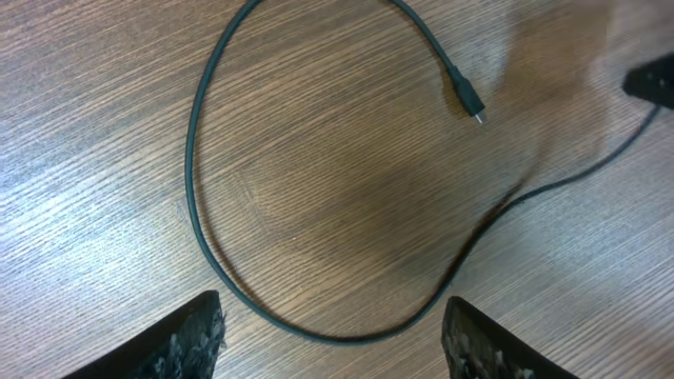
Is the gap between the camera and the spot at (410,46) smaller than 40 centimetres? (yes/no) yes
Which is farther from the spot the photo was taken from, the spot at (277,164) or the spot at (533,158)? spot at (533,158)
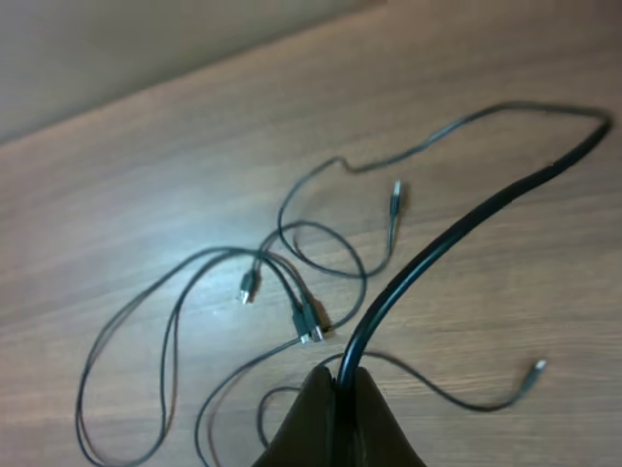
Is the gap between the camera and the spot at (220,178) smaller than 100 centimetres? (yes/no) yes
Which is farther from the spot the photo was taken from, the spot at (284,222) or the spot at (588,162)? spot at (284,222)
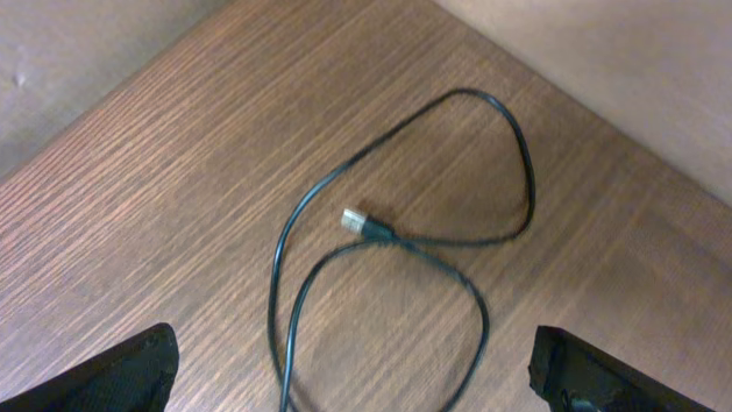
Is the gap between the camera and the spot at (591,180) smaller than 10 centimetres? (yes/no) no
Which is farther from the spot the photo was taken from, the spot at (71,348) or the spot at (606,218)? spot at (606,218)
